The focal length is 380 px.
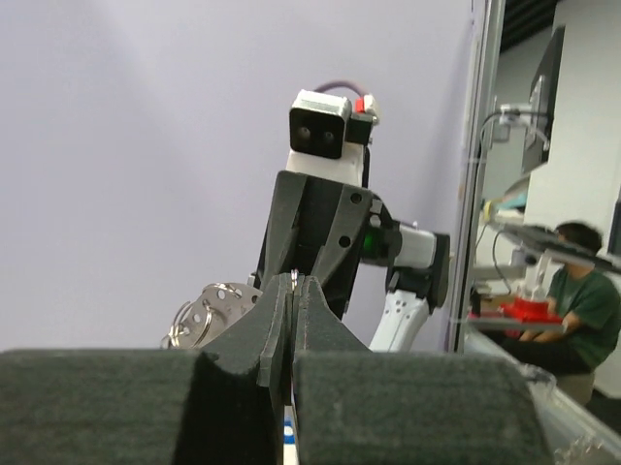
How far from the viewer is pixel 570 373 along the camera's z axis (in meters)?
1.476

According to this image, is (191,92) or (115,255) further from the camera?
(115,255)

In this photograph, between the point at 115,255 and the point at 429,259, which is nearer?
the point at 429,259

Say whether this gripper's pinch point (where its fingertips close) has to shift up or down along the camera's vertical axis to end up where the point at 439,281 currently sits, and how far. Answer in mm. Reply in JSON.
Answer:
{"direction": "down", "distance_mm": 51}

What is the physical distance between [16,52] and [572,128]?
334.5cm

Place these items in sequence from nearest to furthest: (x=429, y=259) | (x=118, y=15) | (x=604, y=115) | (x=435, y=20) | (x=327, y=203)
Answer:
(x=327, y=203) < (x=429, y=259) < (x=118, y=15) < (x=435, y=20) < (x=604, y=115)

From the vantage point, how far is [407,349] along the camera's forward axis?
22.64 inches

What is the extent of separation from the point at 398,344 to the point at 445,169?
40.5cm

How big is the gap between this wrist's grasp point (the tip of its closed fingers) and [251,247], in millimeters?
645

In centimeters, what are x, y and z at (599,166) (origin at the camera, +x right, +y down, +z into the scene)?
(196.7, -49.0, 258.9)

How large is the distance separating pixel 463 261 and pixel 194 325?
2.363 ft

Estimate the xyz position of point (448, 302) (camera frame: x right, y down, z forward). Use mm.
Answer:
(290, 141, 814)

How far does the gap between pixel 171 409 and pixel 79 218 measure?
85.4 cm

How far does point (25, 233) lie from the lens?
751mm

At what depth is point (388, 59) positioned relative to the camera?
0.741 meters

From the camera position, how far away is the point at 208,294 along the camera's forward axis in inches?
6.56

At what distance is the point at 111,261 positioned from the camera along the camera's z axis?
2.525 ft

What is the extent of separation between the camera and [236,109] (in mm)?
734

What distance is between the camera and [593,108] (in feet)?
8.836

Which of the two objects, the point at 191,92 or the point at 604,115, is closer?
the point at 191,92

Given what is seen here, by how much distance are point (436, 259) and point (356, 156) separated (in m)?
0.358

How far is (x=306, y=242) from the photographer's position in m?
0.278

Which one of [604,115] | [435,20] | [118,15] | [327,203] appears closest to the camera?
[327,203]

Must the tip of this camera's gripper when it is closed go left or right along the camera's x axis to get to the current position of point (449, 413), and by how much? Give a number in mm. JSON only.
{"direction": "right", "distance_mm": 18}

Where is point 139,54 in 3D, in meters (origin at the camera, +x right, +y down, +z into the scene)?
(-0.326, -0.341, 0.704)

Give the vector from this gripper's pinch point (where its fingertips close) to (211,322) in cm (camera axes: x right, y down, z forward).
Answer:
(-3.8, 1.8, 1.5)

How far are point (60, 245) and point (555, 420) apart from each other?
3.485 feet
